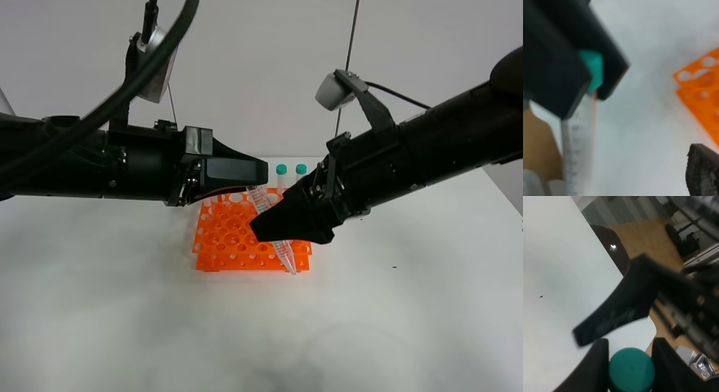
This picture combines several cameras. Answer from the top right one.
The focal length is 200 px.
Input: Please say if the rack at pixel (705,83) is on the left or right of the tool.
[A] right
[B] left
Output: A
Input: distance camera the rack at pixel (705,83)
[A] 11.8 in
[B] 80.4 in
[C] 42.4 in
[D] 22.4 in
Output: A
